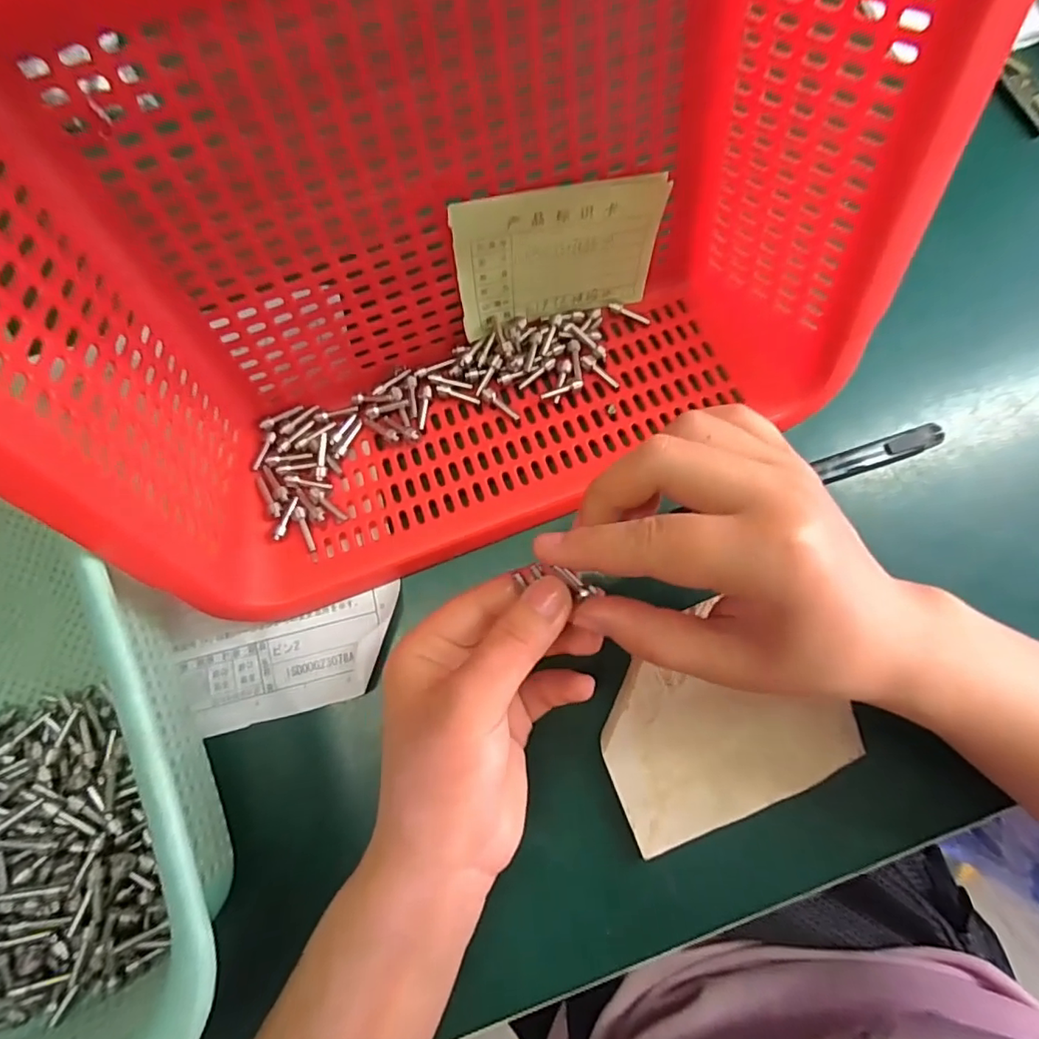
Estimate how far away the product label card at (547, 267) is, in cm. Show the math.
Edges: (449, 228), (672, 189)
True size ≈ 10.5 cm
Size in pixels = √((672 − 449)² + (228 − 189)²) = 226 px
Focal length ≈ 560 px
Depth = focal length × true size ÷ size in pixels = 560 × 10.5 ÷ 226 = 26.0 cm
